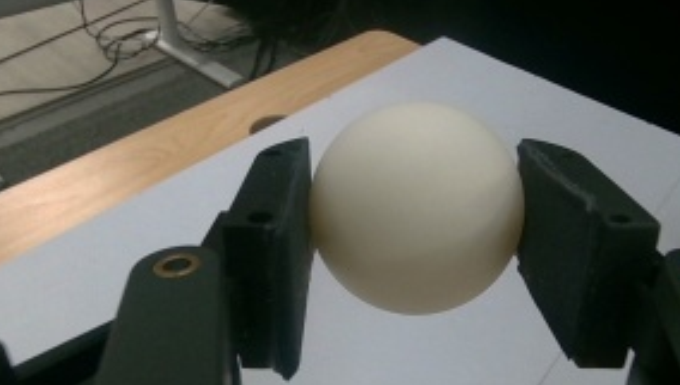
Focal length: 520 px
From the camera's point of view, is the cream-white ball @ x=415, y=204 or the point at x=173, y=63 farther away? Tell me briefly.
Looks like the point at x=173, y=63.

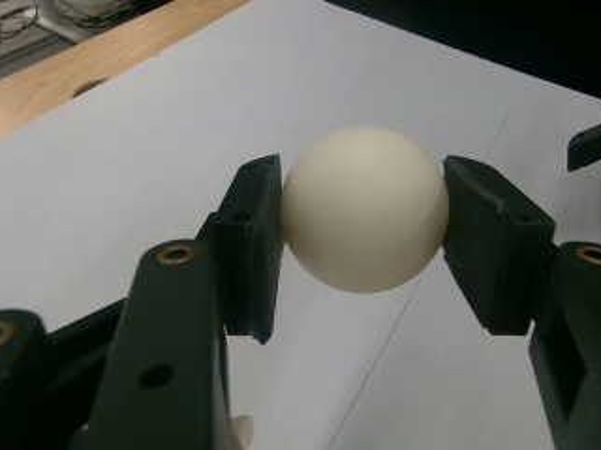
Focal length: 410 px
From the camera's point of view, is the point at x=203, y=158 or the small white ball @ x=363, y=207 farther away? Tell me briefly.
Looks like the point at x=203, y=158.

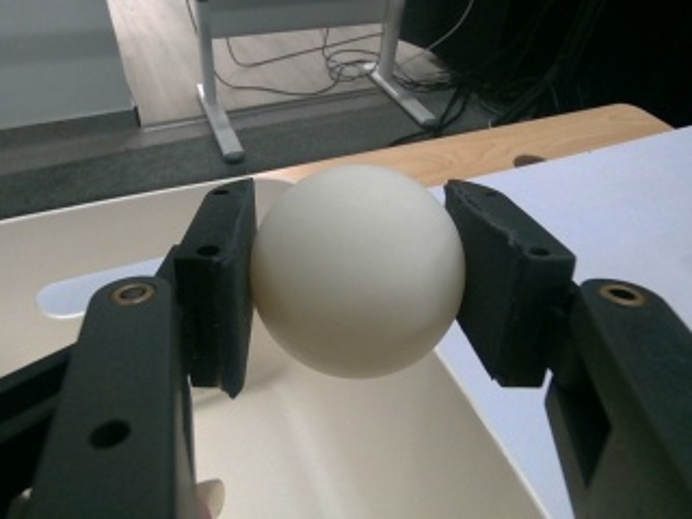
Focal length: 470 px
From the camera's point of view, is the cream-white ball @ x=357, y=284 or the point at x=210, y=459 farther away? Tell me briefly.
Looks like the point at x=210, y=459.

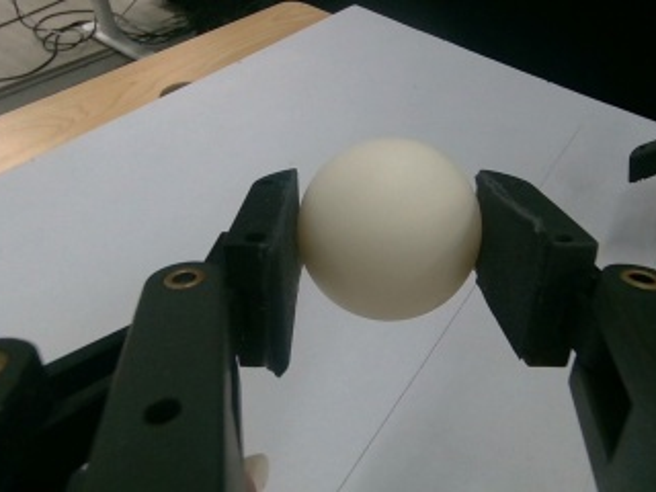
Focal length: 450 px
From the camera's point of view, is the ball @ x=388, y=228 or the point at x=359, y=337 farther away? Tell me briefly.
Looks like the point at x=359, y=337.

